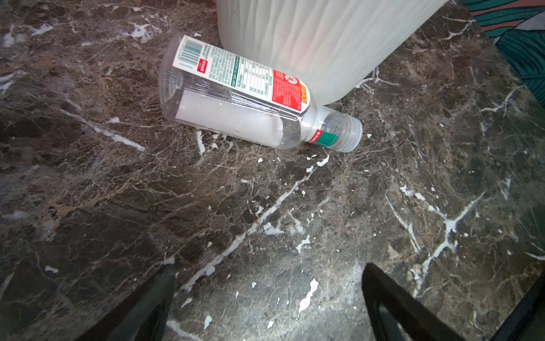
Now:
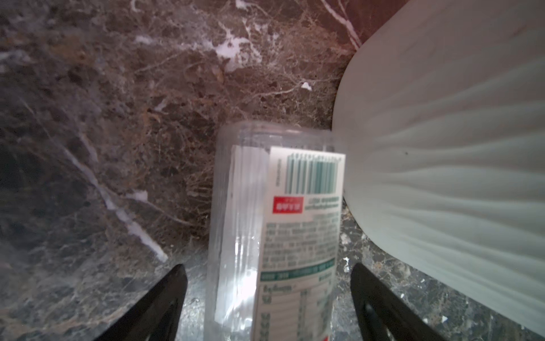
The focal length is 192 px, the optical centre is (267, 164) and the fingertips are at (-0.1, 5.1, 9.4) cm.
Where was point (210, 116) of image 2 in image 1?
[141, 68]
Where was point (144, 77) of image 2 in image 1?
[93, 61]
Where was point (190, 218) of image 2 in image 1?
[151, 123]
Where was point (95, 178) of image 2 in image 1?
[83, 118]
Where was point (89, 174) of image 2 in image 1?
[79, 117]
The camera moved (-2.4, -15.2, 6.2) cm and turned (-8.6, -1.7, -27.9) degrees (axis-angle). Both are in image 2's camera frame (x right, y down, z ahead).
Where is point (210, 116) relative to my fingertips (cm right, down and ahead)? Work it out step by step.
Same point in image 1: (141, 68)
Lens distortion: small
With the camera's turn undone = (141, 68) rotated by (8.6, 1.7, 27.9) degrees = (207, -22)
Parallax in y = -22 - 116 = -138 px
Pixels from centre = -22 - 164 = -186 px
Depth = (focal length × move down - pixels from centre × move ahead) / parallax = (192 × (-15.2) - (-186) × 6.2) / (-138) = (-2918.4 - (-1153.2)) / (-138) = -1765.2 / (-138) = 12.8 cm
Right of the camera ≈ -3.8 cm
Down from the camera ≈ -3.0 cm
Offset = (right, down, depth) - fingertips = (-3.8, -3.0, 12.8) - (-0.1, 5.1, 9.4) = (-3.7, -8.1, 3.4) cm
Would the fingertips close on that exact spot? no
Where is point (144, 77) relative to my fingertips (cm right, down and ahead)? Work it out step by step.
Same point in image 1: (93, 61)
Lens distortion: small
With the camera's turn undone = (93, 61) rotated by (8.6, 1.7, 27.9) degrees = (163, -55)
Parallax in y = -55 - 77 = -132 px
Pixels from centre = -55 - 164 = -219 px
Depth = (focal length × move down - pixels from centre × move ahead) / parallax = (192 × (-15.2) - (-219) × 6.2) / (-132) = (-2918.4 - (-1357.8)) / (-132) = -1560.6 / (-132) = 11.8 cm
Right of the camera ≈ -7.5 cm
Down from the camera ≈ -5.0 cm
Offset = (right, down, depth) - fingertips = (-7.5, -5.0, 11.8) - (-0.1, 5.1, 9.4) = (-7.4, -10.1, 2.4) cm
Would the fingertips close on that exact spot? no
